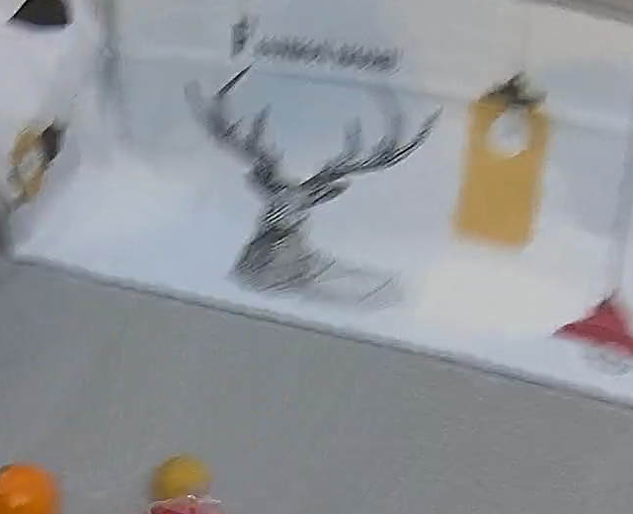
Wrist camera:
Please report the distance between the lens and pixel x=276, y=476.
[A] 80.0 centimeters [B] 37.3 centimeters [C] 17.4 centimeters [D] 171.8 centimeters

B

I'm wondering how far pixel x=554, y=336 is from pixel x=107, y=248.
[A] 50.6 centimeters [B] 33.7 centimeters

B

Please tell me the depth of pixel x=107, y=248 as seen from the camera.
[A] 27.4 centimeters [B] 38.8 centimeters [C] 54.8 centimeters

C

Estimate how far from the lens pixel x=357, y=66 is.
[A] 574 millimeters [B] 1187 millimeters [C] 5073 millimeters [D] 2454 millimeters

A

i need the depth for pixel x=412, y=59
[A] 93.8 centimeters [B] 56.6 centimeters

B

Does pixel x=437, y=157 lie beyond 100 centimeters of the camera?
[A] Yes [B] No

B

